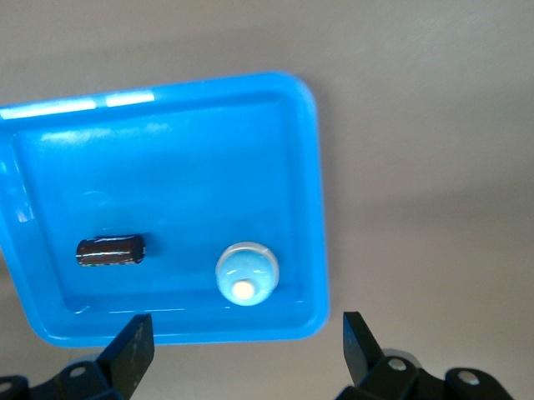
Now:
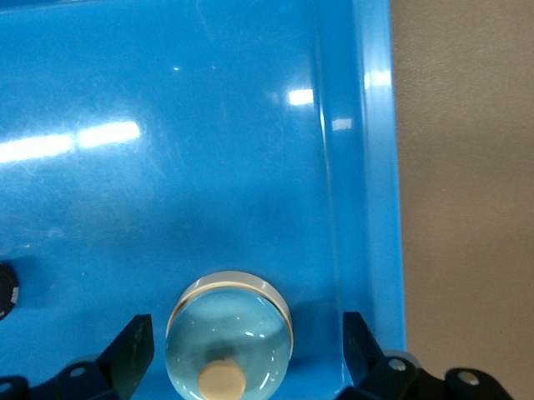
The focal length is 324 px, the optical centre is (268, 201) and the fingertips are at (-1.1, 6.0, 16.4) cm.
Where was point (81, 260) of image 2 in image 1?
[175, 234]
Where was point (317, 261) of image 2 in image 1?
[290, 239]
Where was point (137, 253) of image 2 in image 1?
[202, 231]
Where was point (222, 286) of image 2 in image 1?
[244, 249]
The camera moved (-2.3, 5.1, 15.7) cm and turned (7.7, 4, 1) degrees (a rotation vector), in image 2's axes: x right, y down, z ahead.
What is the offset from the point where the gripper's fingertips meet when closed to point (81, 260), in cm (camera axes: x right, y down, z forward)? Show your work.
Match in image 1: (175, 234)
Lens distortion: small
Corrected for the turn = (175, 234) rotated by (-7.7, -4, -1) degrees = (148, 282)
Parallax in x = 148 - 81 = 67 px
Pixels from centre = 148 - 268 = -120 px
Depth = (focal length * move right - pixels from centre * move ahead) / parallax = (324 * (-2.3) - (-120) * 15.7) / 67 = (-745.2 - (-1884)) / 67 = 1138.8 / 67 = 17.0 cm
Right of the camera ≈ -10.0 cm
Down from the camera ≈ 3.1 cm
Offset = (right, down, depth) - fingertips = (-10.0, 3.1, 17.0) - (-1.1, 6.0, 16.4) = (-8.9, -2.9, 0.6) cm
Would closing now pinch that exact spot? no
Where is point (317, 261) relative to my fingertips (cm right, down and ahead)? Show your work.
Match in image 1: (290, 239)
Lens distortion: small
Corrected for the turn = (290, 239) rotated by (-7.7, -4, -1) degrees = (269, 284)
Parallax in x = 269 - 317 = -48 px
Pixels from centre = 269 - 268 = 1 px
Depth = (focal length * move right - pixels from centre * move ahead) / parallax = (324 * (-2.3) - 1 * 15.7) / (-48) = (-745.2 - 15.7) / (-48) = -760.9 / (-48) = 15.9 cm
Right of the camera = (x - centre x) * depth / focal length = (317 - 268) * 15.9 / 324 = 2.4 cm
Down from the camera = (y - centre y) * depth / focal length = (261 - 201) * 15.9 / 324 = 2.9 cm
Offset = (right, down, depth) - fingertips = (2.4, 2.9, 15.9) - (-1.1, 6.0, 16.4) = (3.5, -3.1, -0.5) cm
Would closing now pinch that exact spot? no
